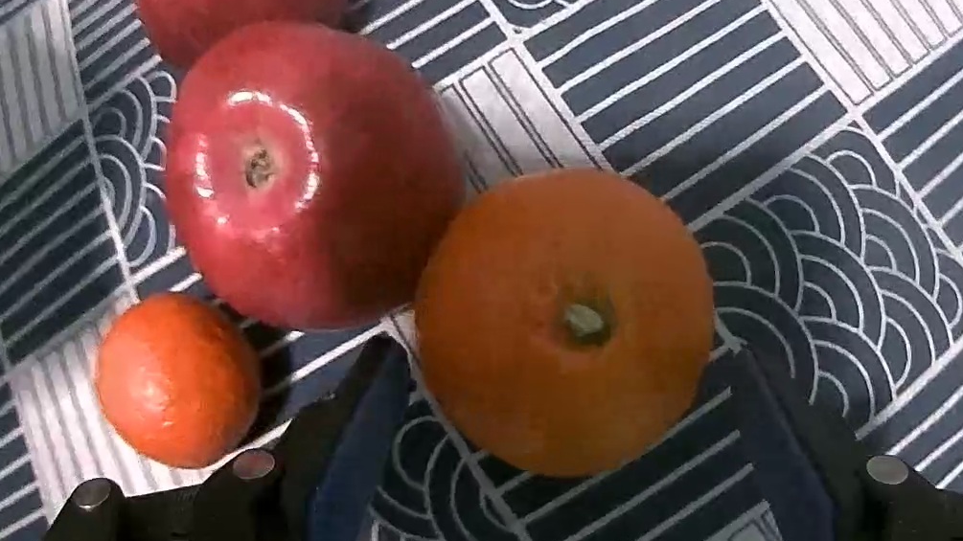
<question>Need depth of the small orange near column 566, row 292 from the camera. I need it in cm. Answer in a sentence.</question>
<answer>The estimated depth of the small orange near column 566, row 292 from the camera is 9.9 centimetres.</answer>
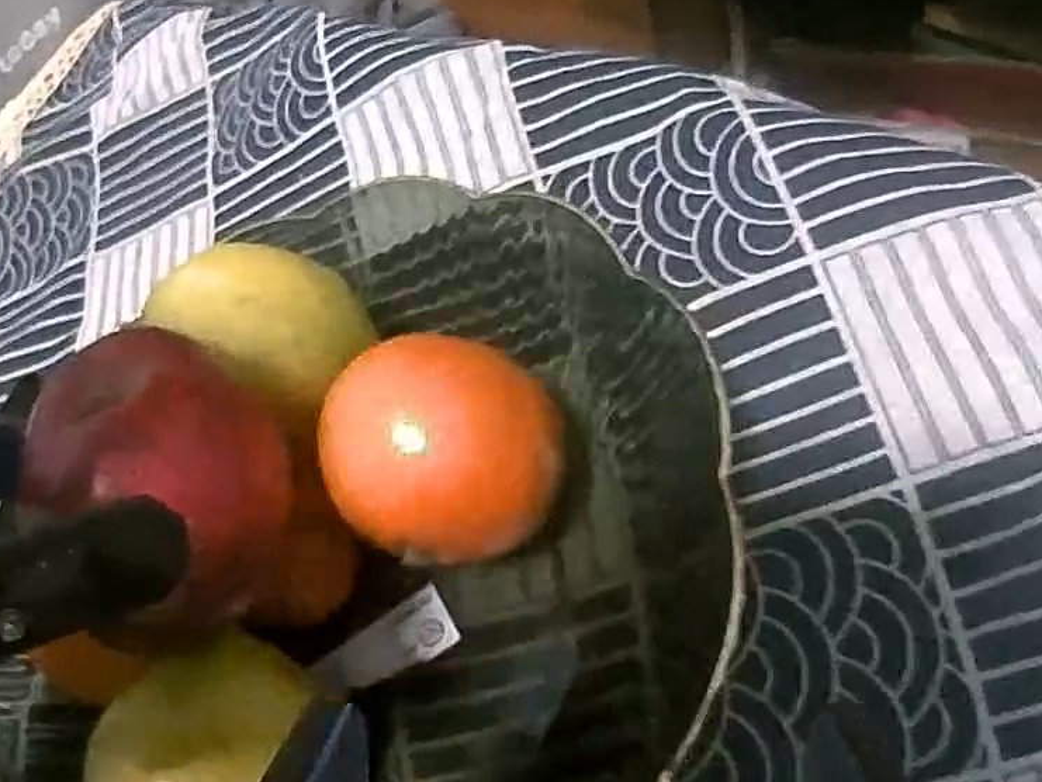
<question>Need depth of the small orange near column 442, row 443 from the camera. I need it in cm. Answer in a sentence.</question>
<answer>The estimated depth of the small orange near column 442, row 443 from the camera is 19.7 centimetres.</answer>
